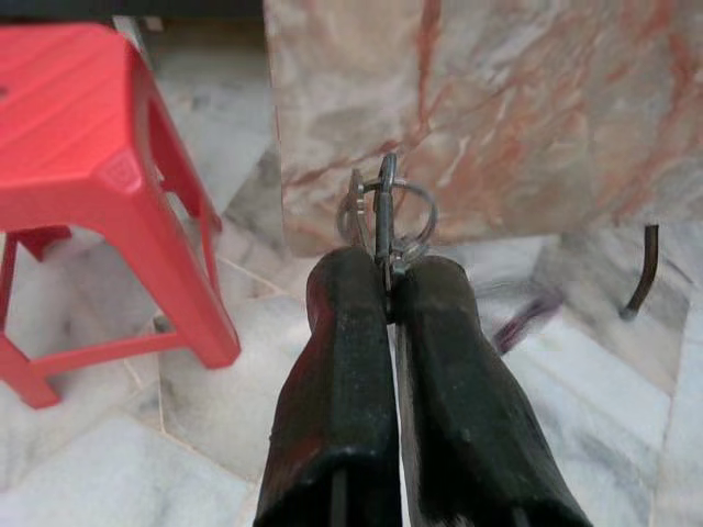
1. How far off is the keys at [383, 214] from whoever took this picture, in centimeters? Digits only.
11.4
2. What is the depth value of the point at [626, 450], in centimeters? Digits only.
76.2
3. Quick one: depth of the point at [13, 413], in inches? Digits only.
29.2
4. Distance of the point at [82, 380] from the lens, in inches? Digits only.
30.5
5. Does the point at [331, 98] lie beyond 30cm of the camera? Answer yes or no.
yes
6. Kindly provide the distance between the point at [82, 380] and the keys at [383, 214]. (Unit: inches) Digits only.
33.3
